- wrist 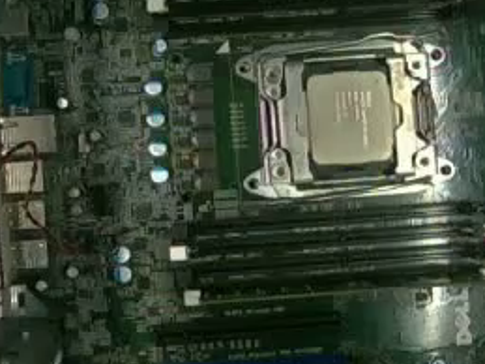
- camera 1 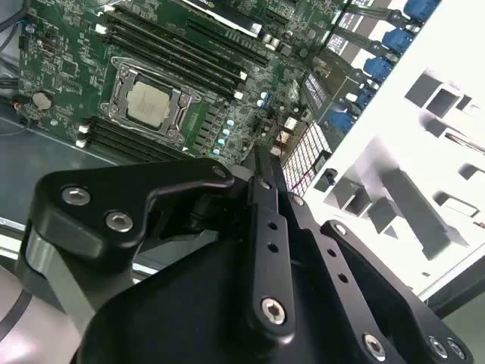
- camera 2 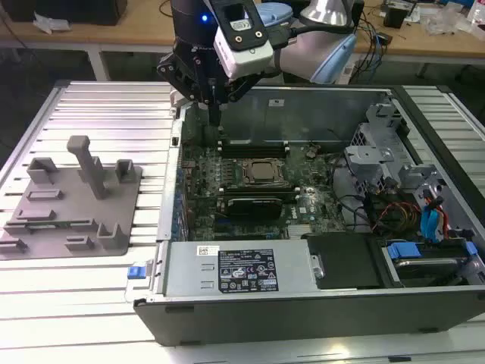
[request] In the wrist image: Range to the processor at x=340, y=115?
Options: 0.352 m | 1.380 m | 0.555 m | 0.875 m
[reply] 0.352 m
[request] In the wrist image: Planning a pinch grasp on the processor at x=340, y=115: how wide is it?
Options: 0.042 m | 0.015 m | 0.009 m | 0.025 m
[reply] 0.042 m
